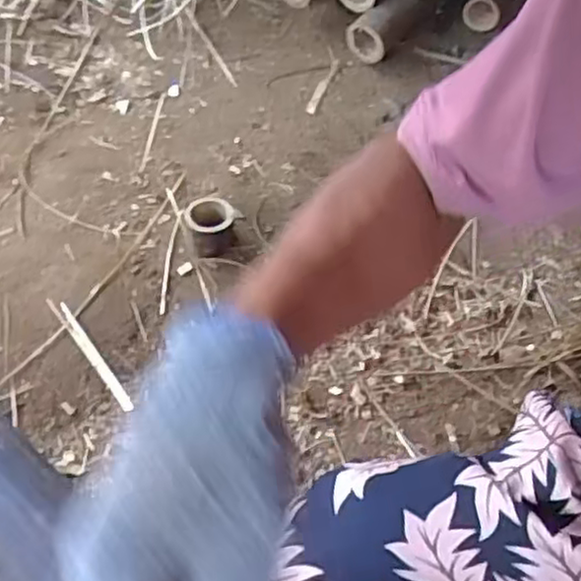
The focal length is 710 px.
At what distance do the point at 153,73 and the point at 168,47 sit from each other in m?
0.069

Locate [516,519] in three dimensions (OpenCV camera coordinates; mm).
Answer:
(149, 150, 469)

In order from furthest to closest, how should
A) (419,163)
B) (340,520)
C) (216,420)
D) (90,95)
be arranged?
(90,95) > (340,520) > (419,163) > (216,420)

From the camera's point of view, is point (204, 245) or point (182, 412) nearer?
point (182, 412)

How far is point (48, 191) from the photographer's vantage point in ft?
3.409

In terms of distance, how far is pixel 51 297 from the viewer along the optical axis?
0.931 meters

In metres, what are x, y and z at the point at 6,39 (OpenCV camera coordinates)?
(-0.494, -0.436, 1.236)

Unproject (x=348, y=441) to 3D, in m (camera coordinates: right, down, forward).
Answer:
(0.068, 0.177, 0.838)

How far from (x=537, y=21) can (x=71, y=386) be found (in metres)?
0.706

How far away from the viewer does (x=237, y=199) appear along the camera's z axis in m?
1.062

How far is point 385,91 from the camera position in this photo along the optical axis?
1212 mm

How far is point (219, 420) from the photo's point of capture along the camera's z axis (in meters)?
0.252

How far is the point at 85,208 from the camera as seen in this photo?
1.028 m

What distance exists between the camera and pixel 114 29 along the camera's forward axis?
1.260m

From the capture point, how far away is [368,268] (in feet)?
1.205

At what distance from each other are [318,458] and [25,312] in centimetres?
41.7

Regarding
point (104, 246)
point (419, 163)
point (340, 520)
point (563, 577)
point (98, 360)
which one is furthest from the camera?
point (104, 246)

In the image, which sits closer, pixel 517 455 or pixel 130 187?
pixel 517 455

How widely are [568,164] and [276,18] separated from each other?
1077 millimetres

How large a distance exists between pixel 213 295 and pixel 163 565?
735 mm

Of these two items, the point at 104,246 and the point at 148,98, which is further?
the point at 148,98

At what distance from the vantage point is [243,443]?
0.249m

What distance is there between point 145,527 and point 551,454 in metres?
0.353
